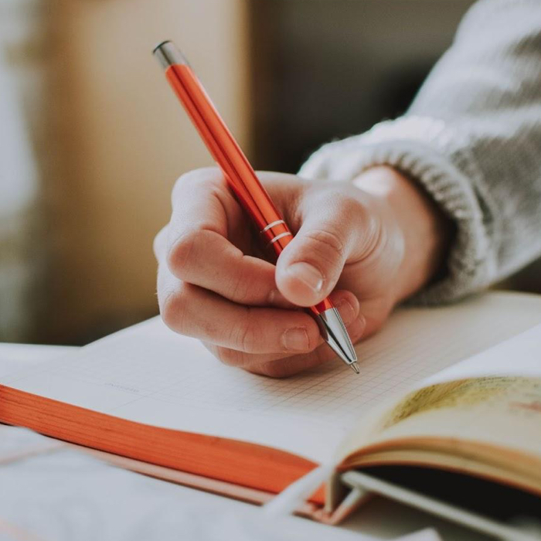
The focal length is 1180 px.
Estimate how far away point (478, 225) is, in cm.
49.3
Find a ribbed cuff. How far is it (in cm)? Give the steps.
Pixel: (438, 181)
Edge pixels: (369, 130), (495, 273)
Apparent span = √((495 − 369)² + (273 − 130)²) = 191 px
True span ≈ 8.0 cm
Depth = focal length × true span ÷ apparent span = 1180 × 8.0 ÷ 191 = 49.4 cm
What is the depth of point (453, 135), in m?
0.503
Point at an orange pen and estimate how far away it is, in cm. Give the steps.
Pixel: (246, 185)
Edge pixels: (161, 43), (358, 371)
Apparent span = √((358 − 161)² + (371 − 43)²) = 383 px
True span ≈ 13.0 cm
Depth = focal length × true span ÷ apparent span = 1180 × 13.0 ÷ 383 = 40.1 cm
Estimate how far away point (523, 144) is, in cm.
52.3
